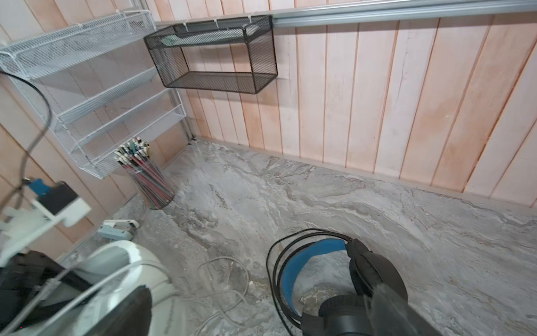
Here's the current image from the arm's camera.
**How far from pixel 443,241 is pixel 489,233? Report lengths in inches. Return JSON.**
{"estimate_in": 3.5}

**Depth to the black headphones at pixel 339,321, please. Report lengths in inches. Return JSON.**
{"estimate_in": 13.3}

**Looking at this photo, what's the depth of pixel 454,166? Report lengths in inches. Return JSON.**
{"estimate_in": 22.5}

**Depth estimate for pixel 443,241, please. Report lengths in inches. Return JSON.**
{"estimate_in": 19.4}

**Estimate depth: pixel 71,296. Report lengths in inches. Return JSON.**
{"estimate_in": 10.8}

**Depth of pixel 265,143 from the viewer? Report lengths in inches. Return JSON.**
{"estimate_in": 32.4}

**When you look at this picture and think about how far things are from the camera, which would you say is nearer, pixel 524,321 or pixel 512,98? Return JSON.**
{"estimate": "pixel 524,321"}

